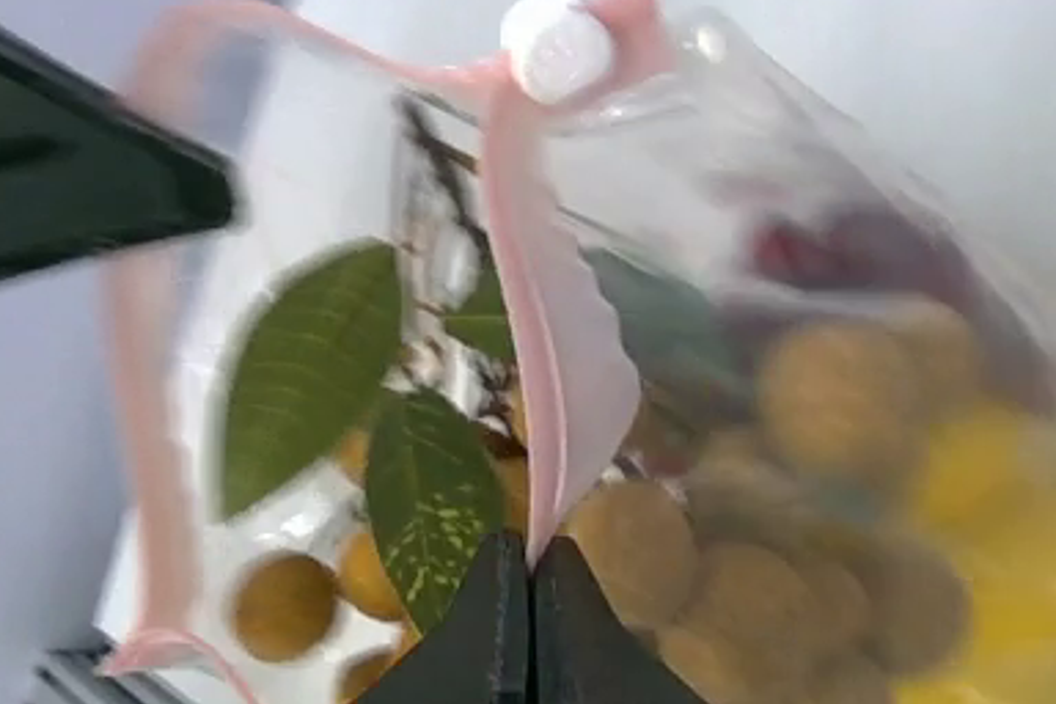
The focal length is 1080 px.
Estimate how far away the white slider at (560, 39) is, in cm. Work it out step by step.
True size ≈ 1.5 cm
Endpoints: (510, 65), (599, 21)
Size in the image = √((599 - 510)² + (65 - 21)²) = 99 px
Distance = focal length · true size / size in the image = 1080 · 1.5 / 99 = 16.4 cm
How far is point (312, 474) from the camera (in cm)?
20.2
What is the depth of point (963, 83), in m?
0.451
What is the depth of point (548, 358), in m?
0.144
